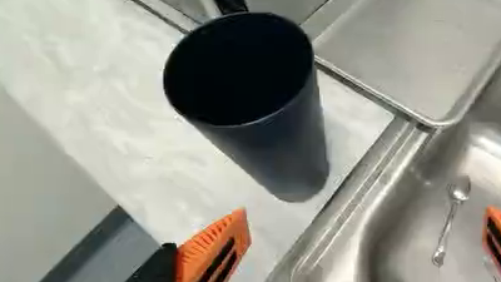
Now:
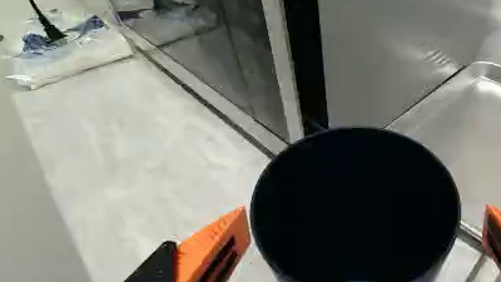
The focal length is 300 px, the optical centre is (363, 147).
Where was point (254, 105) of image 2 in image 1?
out of view
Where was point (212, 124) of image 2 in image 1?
[148, 22]
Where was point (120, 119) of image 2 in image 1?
[56, 26]
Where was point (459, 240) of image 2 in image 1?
[373, 103]
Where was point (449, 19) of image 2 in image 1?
out of view
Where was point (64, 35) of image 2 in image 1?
out of view
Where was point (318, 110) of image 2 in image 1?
out of view
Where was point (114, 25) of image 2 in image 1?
out of view
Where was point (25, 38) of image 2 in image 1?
out of view
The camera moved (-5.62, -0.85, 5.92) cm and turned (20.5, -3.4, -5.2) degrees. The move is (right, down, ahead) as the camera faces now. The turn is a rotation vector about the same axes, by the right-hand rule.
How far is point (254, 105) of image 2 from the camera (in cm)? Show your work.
Same point in image 1: out of view, so can't triangulate
Depth ≈ 29.8 cm
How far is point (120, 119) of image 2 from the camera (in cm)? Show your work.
Same point in image 1: (56, 26)
Lens distortion: too large to triangulate
Depth ≈ 41.7 cm
